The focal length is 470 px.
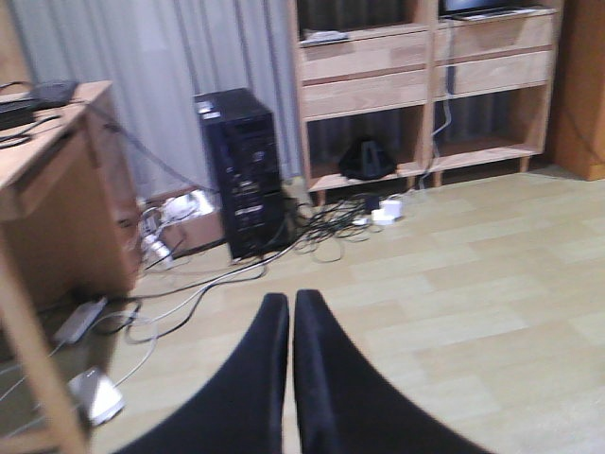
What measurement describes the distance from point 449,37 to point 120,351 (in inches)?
69.05

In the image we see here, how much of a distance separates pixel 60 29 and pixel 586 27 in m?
2.319

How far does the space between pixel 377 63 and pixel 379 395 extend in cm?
204.8

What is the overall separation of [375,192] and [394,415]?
7.532 ft

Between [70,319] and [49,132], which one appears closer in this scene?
[49,132]

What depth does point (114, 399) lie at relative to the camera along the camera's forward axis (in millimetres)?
1281

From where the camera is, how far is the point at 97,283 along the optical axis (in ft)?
5.804

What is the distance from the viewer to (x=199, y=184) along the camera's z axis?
2397mm

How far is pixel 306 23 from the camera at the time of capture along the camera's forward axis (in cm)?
213.1

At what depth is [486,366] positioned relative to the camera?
1.282 meters

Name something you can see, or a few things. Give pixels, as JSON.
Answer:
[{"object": "brown desk", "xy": [58, 189]}]

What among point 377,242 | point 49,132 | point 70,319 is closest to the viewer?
point 49,132

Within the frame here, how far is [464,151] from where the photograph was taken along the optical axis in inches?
93.88

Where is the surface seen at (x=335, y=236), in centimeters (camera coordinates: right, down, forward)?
(18.8, 12.6, 199.9)

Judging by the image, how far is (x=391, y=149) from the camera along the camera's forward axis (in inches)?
98.45

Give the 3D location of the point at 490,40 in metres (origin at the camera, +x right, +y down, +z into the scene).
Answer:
(0.850, -0.716, 2.020)

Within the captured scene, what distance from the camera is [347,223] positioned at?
6.784ft

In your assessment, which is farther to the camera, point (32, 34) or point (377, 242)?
point (32, 34)
